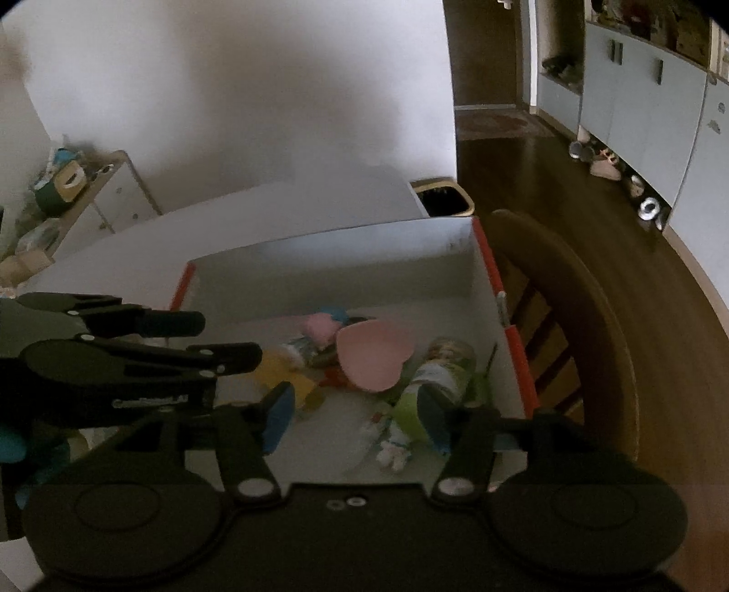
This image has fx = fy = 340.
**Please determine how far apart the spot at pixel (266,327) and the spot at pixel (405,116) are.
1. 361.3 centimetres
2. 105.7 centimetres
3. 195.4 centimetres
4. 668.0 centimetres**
2.

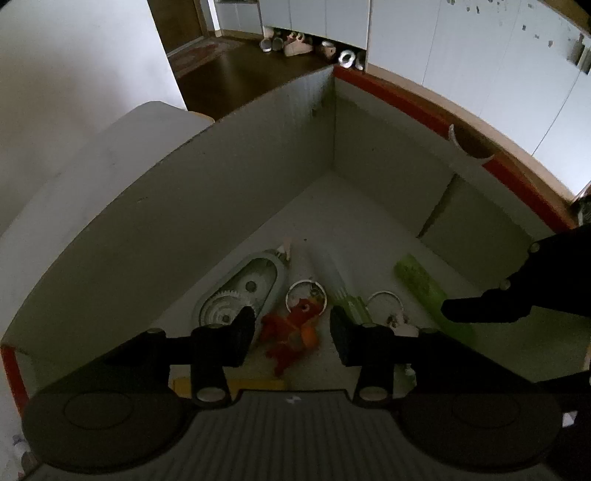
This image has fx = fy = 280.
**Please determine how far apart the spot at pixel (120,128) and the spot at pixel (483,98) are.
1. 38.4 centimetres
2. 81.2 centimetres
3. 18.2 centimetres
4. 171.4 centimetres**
4.

